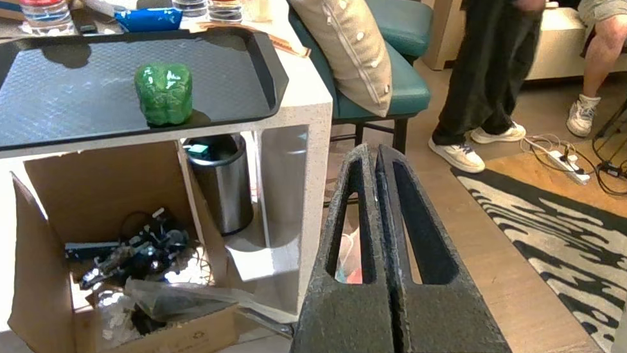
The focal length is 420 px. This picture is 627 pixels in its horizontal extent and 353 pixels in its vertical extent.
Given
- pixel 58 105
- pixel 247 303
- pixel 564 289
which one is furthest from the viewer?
pixel 564 289

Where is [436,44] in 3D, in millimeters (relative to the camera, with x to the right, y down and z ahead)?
(740, -796, 2447)

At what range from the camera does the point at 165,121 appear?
1.779 feet

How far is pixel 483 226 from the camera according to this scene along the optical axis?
1619mm

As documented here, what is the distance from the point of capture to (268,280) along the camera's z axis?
1.41 meters

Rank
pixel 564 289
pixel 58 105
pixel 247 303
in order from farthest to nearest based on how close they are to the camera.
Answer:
1. pixel 564 289
2. pixel 247 303
3. pixel 58 105

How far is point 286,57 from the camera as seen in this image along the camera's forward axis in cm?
73.9

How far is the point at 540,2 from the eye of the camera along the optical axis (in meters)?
1.35

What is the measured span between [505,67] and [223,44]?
1285mm

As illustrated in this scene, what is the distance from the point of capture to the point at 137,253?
49.53 inches

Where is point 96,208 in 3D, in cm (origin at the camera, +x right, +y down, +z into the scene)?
(-65.6, 9.4, 130.3)

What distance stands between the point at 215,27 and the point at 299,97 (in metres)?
0.26

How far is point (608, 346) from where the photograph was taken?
1.27 meters

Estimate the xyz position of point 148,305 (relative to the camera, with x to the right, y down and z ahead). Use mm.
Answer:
(-393, 307, 1027)

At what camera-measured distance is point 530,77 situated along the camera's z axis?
225.9 centimetres

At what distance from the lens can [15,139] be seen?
533 mm

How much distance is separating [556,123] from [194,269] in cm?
195.6

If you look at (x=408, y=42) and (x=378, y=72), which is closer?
(x=378, y=72)

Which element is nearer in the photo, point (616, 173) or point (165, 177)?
point (165, 177)

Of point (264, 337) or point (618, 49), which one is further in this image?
point (618, 49)

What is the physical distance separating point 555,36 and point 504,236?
1217mm

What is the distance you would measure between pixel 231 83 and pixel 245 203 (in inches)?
33.20

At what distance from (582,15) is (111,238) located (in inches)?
93.20
